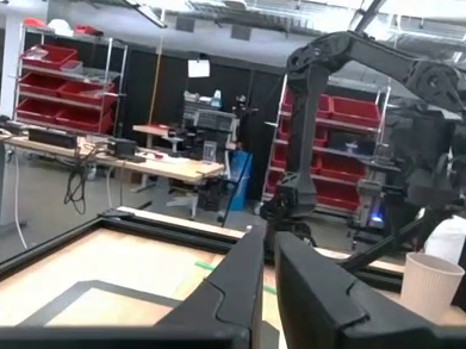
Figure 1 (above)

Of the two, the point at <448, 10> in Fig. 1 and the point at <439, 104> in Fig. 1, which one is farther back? the point at <448, 10> in Fig. 1
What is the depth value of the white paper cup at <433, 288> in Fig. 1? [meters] about 0.58 meters
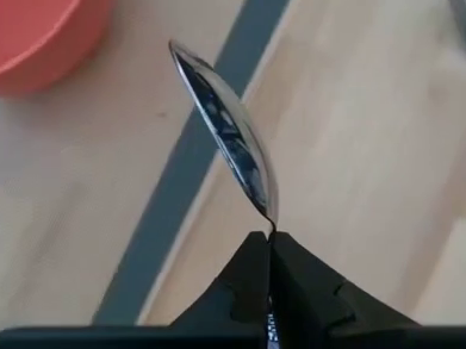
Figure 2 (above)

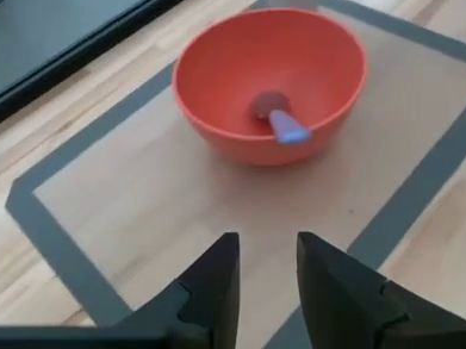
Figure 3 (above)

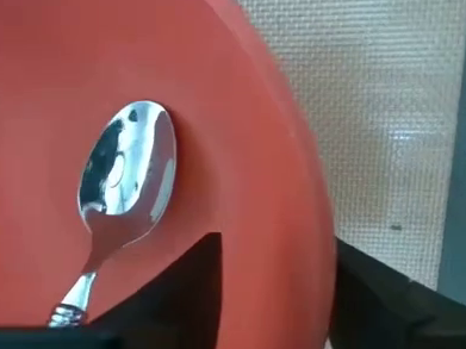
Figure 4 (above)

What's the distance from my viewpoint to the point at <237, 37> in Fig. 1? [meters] about 5.03 meters
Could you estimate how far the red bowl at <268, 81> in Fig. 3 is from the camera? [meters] about 0.37 meters
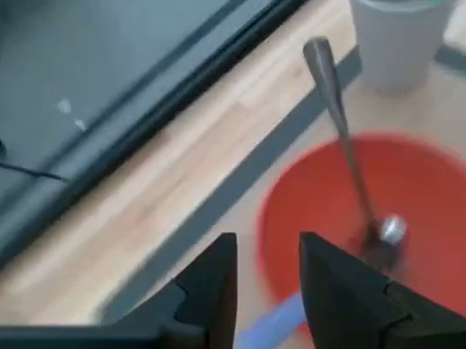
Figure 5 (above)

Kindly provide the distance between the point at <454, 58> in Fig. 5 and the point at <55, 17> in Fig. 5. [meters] about 2.36 meters
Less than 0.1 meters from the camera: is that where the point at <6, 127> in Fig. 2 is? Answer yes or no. no
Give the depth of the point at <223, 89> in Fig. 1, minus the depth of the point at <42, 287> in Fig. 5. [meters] 4.33 meters
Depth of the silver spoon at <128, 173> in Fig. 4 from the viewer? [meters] about 0.13 meters
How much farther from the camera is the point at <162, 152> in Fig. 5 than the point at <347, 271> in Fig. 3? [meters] 0.33 meters
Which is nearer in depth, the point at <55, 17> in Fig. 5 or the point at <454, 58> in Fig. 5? the point at <454, 58> in Fig. 5
